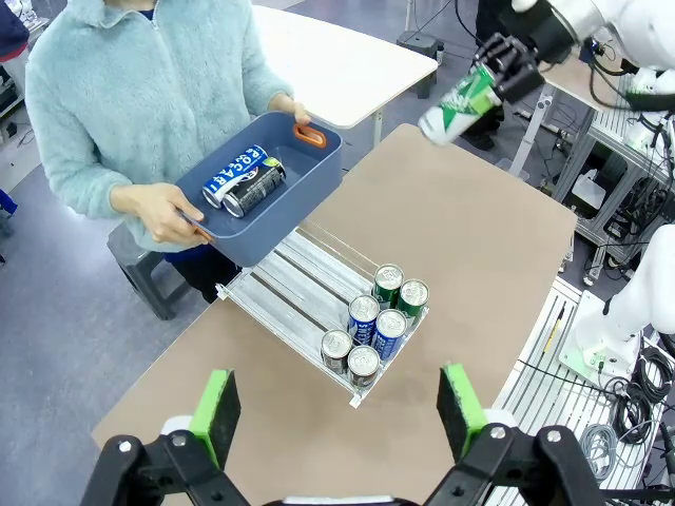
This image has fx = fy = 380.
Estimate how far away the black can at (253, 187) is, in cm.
66.9
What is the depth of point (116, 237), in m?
1.484
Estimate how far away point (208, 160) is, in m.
0.646
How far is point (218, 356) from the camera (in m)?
0.731
